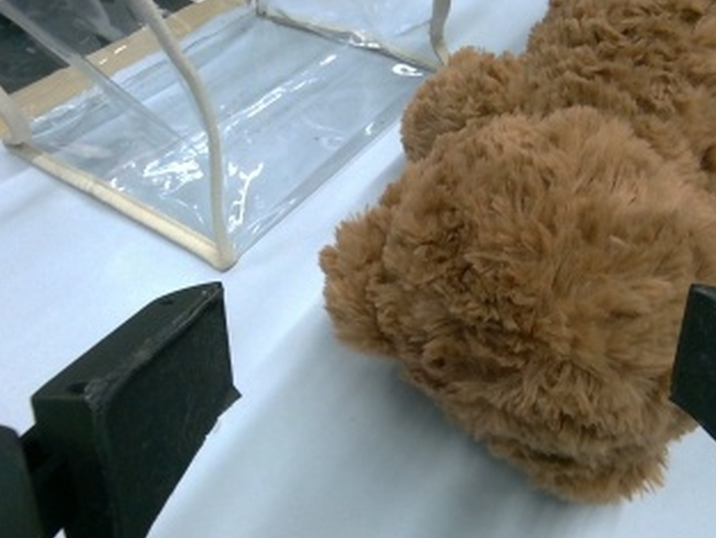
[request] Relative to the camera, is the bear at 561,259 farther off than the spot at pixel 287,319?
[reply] No.
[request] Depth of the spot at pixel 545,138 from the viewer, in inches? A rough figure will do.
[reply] Approximately 6 in.
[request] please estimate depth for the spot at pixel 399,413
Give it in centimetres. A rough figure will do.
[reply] Estimated at 22 cm.
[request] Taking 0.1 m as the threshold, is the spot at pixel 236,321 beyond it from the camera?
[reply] Yes.
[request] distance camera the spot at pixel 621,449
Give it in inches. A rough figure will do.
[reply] Around 6 in.
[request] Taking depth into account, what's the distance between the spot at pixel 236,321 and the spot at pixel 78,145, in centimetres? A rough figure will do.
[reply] Around 20 cm.
